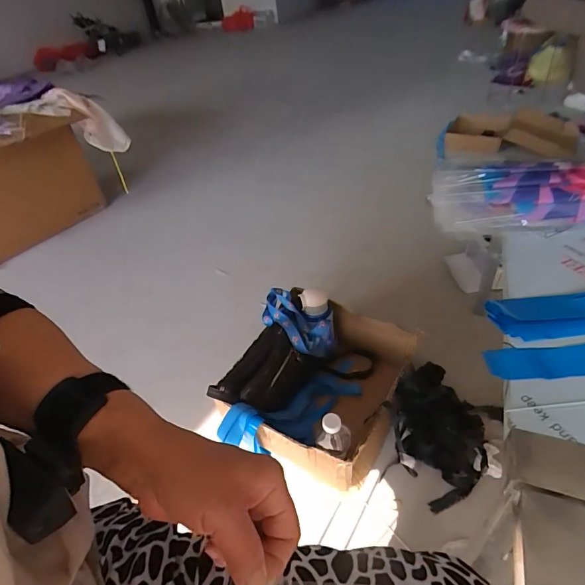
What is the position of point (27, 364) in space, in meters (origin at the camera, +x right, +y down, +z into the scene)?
(-0.177, 0.048, 0.257)

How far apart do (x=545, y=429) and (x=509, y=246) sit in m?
0.372

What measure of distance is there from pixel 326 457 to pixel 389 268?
990 millimetres

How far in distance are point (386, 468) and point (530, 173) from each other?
638 mm

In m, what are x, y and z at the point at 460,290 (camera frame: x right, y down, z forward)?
(0.526, -0.005, 1.206)

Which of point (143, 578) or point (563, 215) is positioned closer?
point (143, 578)

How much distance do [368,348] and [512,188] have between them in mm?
545

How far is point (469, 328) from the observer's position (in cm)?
114.7

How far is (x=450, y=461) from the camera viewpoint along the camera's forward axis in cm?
80.0

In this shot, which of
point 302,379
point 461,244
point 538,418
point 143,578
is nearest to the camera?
point 143,578

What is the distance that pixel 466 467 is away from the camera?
0.788 metres

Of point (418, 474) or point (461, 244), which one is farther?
point (461, 244)

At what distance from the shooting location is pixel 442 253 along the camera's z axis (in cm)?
138.7

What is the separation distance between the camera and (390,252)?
150.1cm

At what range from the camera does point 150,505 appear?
0.234m

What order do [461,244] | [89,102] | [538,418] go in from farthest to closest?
[89,102], [461,244], [538,418]

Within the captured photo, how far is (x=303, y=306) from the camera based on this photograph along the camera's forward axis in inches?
38.25

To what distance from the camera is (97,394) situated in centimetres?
25.4

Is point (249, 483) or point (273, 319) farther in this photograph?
point (273, 319)

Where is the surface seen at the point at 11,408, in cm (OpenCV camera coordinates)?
(-18.2, 7.5, 25.0)

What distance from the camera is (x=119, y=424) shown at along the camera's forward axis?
239 mm

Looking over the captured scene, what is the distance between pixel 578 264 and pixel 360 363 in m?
0.556

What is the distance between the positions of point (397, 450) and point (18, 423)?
74.8 centimetres
